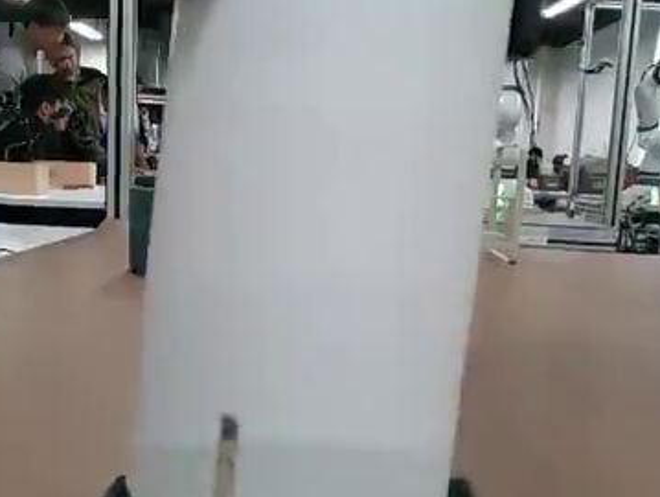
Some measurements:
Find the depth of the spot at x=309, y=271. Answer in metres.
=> 0.107 m
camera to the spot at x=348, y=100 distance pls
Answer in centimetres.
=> 10.5 cm
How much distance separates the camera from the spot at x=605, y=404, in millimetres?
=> 448 mm
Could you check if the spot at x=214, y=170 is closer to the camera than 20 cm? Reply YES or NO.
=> YES
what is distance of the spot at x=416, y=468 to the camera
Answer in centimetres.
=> 11.5 cm
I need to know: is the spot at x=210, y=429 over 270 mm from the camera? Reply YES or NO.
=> NO
